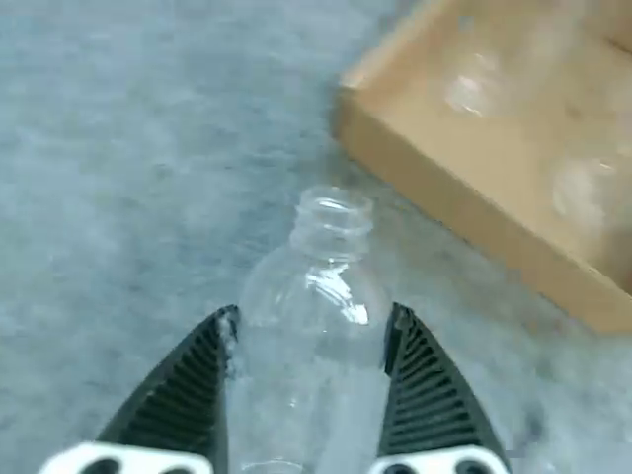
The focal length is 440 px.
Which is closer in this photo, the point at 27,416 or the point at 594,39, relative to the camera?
the point at 27,416

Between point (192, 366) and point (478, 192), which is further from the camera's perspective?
point (478, 192)

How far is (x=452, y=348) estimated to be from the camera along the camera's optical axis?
181mm

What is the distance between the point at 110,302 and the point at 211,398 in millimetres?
103

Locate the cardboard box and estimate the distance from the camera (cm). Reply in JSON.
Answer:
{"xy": [464, 207], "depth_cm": 17.6}

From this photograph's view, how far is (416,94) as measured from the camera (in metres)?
0.220

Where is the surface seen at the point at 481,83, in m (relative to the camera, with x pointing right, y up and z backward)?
(0.077, 0.077, -0.224)

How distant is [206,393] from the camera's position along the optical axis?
0.315ft

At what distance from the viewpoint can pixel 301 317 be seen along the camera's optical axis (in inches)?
5.34

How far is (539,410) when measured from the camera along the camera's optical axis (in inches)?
6.88

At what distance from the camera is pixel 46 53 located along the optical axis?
0.707ft

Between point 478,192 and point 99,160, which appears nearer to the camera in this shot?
point 478,192

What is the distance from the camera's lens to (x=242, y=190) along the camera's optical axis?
19.8 cm

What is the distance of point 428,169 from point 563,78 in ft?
0.380

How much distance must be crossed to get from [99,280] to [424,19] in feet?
0.569

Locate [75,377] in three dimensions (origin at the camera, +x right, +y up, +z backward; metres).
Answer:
(-0.094, -0.053, -0.167)

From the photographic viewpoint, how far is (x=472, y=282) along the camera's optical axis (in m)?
0.191

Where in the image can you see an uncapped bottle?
(331,227)
